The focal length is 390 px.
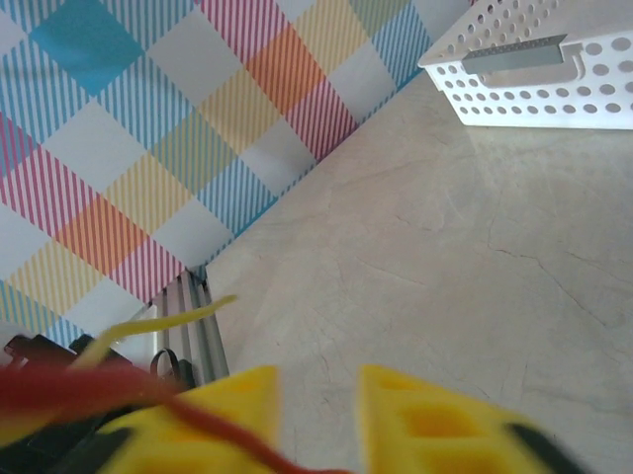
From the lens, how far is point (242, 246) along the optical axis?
529 mm

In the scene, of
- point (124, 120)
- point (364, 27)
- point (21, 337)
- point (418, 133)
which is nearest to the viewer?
point (21, 337)

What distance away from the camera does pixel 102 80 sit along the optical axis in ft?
1.564

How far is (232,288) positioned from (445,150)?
0.282 m

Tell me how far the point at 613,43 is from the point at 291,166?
1.426 ft

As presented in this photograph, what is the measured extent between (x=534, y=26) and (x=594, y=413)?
0.383 metres

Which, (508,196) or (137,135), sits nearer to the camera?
(508,196)

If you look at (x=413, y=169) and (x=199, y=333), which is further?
(x=199, y=333)

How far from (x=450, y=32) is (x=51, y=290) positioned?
59.1cm

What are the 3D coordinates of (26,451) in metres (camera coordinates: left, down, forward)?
(0.162, 0.121, 0.219)

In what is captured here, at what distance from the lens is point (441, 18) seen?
0.604m

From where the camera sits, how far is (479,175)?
32.9 centimetres

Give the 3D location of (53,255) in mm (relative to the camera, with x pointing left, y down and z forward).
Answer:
(352, 23, 526)

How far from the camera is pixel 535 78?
10.93 inches

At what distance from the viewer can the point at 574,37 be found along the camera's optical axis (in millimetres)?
230

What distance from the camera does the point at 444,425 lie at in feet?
0.237

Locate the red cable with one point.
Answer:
(119, 391)

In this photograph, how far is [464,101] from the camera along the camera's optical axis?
0.359 m
